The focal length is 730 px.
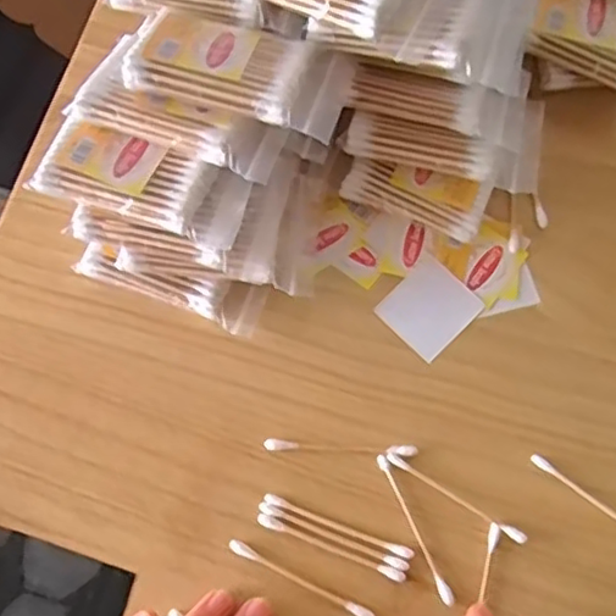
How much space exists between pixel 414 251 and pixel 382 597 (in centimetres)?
16.8

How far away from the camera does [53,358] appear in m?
0.362

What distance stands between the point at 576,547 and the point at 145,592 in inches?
7.75

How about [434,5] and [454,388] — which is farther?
[454,388]

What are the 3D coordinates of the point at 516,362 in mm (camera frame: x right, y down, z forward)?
(102, 27, 357)

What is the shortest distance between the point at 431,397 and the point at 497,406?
32 mm

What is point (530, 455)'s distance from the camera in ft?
1.121

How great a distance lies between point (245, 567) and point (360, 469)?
0.069 metres

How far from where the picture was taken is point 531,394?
1.156 feet

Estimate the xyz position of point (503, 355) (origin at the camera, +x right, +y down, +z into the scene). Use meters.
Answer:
(0.096, 0.024, 0.359)

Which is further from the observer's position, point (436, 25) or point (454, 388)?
point (454, 388)

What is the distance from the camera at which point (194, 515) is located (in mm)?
338

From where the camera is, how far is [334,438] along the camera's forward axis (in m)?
0.344

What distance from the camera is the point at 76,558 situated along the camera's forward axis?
0.330 metres

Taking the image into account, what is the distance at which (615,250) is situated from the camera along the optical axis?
1.234 feet

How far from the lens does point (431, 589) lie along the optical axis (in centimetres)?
32.3

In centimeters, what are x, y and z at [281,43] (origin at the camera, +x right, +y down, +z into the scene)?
(-1.2, -11.7, 32.4)

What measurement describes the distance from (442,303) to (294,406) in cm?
9.1

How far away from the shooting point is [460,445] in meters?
0.343

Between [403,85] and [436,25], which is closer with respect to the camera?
[436,25]

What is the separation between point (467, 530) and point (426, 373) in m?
0.075
